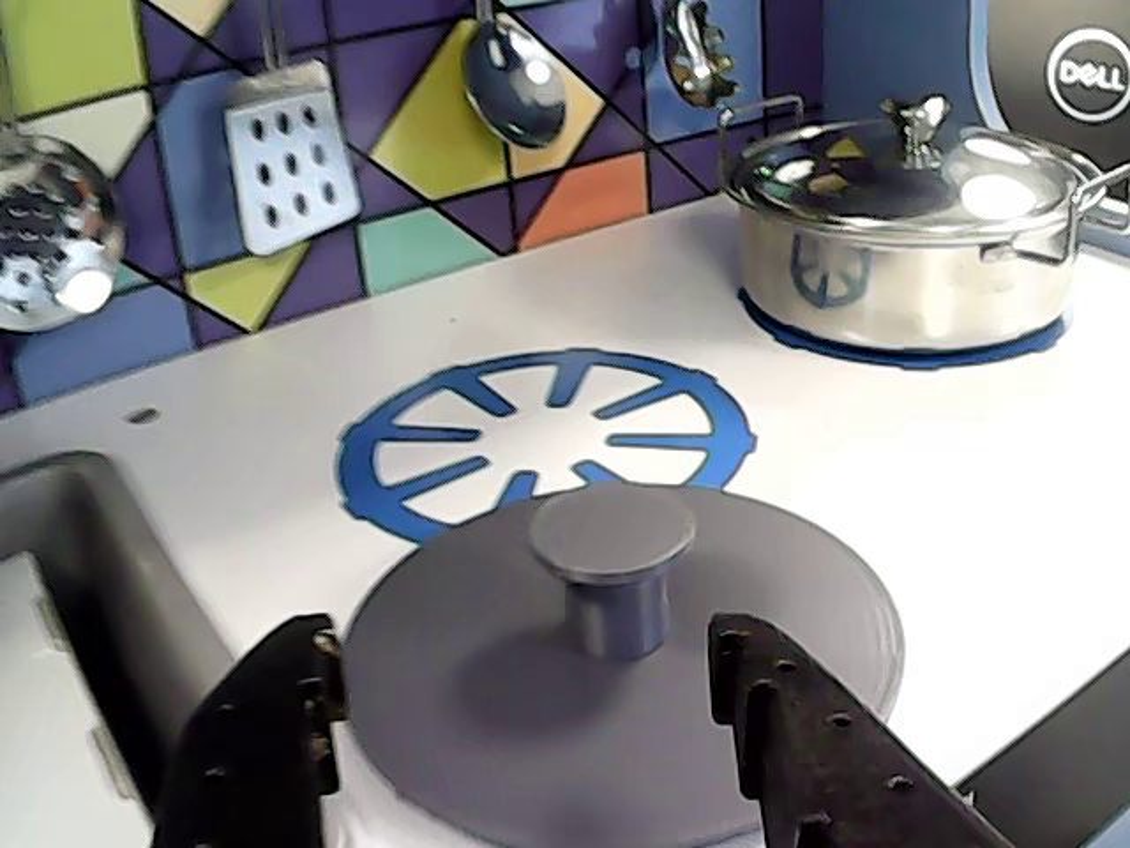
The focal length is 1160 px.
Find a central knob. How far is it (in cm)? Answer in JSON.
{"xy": [615, 566], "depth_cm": 17.9}
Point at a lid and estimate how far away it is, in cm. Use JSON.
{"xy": [622, 663], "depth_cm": 19.0}
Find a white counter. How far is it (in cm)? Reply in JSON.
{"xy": [920, 461], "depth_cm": 25.3}
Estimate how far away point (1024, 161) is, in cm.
30.9
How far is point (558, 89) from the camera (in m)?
0.358
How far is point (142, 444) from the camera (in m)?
0.300
